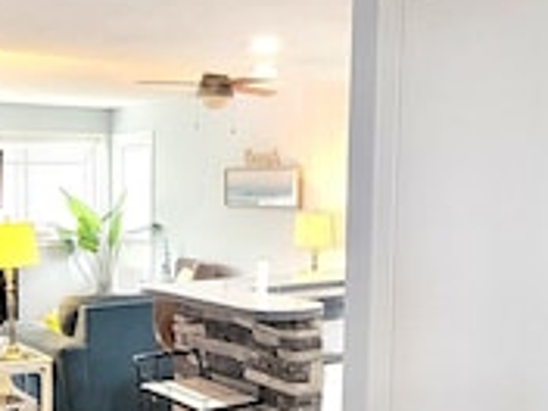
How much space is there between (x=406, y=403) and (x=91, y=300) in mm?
3152

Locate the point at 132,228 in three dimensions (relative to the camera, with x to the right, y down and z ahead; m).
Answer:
(-1.42, 0.24, 8.13)

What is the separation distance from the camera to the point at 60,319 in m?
5.18

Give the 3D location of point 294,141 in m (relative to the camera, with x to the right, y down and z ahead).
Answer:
(0.11, -0.44, 6.19)

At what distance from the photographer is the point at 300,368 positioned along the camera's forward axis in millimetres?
3155

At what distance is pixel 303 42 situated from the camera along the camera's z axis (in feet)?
11.7

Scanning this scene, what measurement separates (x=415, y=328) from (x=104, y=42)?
1951 millimetres

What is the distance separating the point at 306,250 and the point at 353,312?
367 cm

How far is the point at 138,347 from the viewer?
4850 mm

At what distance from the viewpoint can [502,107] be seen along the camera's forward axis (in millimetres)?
1898

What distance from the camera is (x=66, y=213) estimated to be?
8.57 m

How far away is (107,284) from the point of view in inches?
321

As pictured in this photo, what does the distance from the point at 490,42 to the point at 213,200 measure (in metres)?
5.25

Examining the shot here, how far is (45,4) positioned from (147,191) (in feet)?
17.6

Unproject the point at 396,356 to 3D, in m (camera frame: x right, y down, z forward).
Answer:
(0.29, 0.38, 2.12)

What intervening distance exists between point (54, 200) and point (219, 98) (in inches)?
185

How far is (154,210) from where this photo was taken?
7.83m

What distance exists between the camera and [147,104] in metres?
7.83
